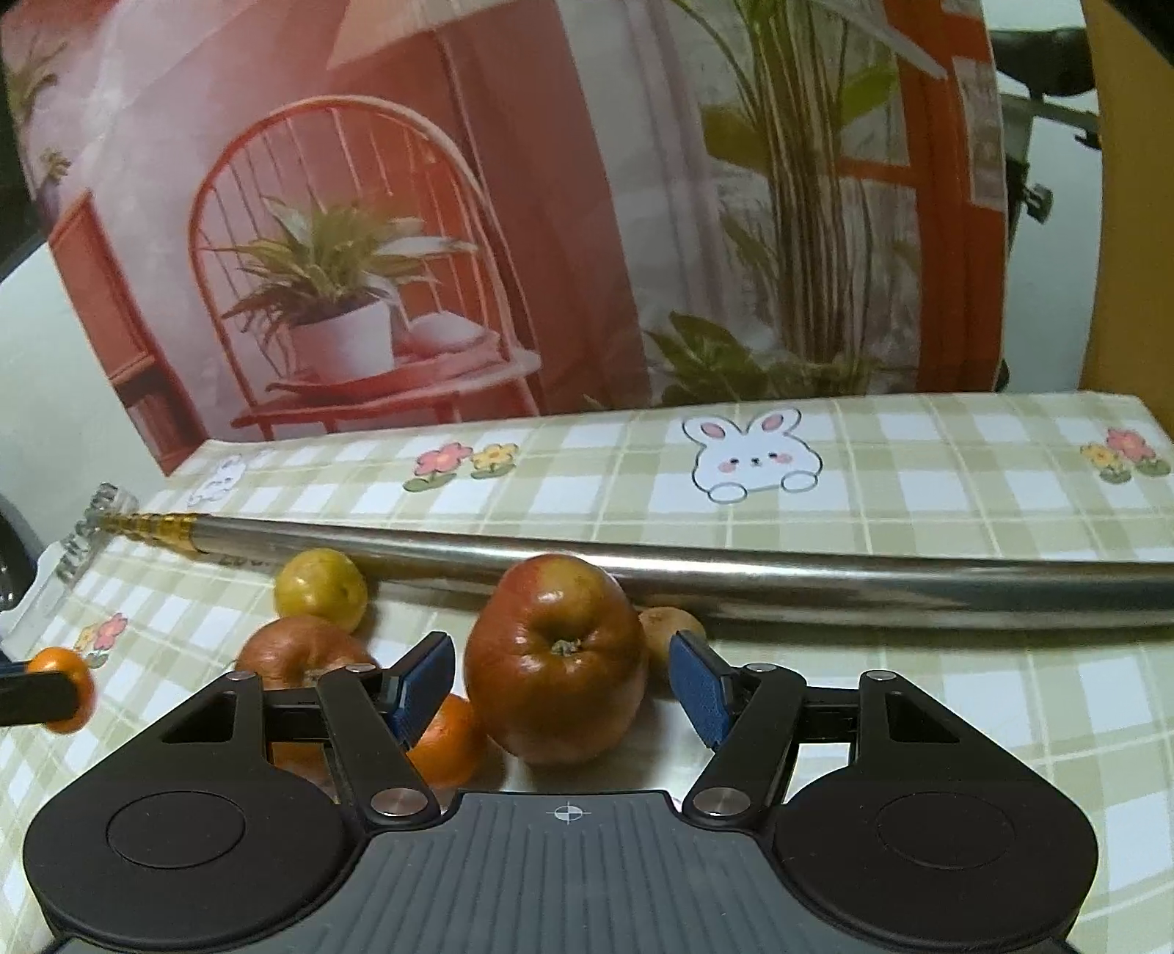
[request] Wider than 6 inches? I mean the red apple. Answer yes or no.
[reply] no
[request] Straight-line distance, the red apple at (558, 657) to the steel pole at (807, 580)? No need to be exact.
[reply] 4 inches
